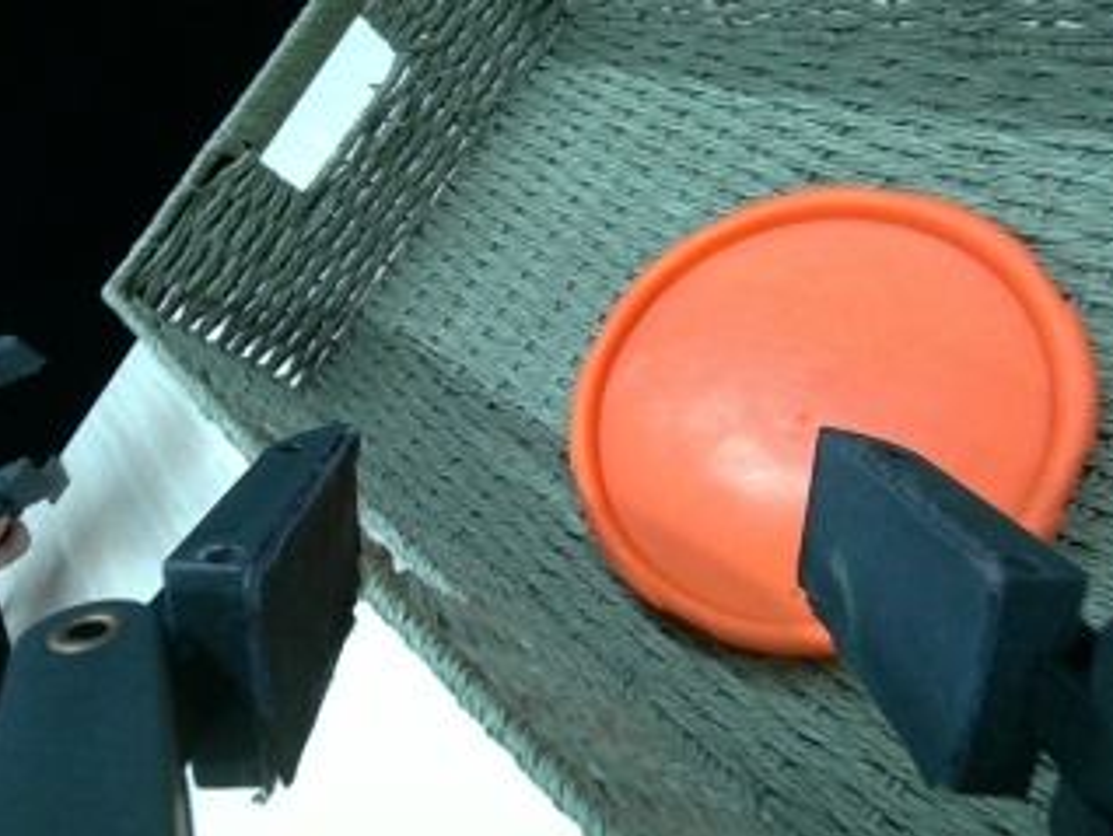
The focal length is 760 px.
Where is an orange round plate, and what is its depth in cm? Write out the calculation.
Position in the image: (831, 411)
Opposite edges: (596, 532), (1054, 289)
Span in pixels = √((1054 - 596)² + (532 - 289)²) = 518 px
Physical span ≈ 14.5 cm
Depth = focal length × physical span / span in pixels = 760 × 14.5 / 518 = 21.3 cm
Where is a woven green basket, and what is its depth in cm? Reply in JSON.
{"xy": [467, 264], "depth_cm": 37.5}
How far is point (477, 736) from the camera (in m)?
0.276
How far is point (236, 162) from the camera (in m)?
0.333
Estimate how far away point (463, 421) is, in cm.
33.7
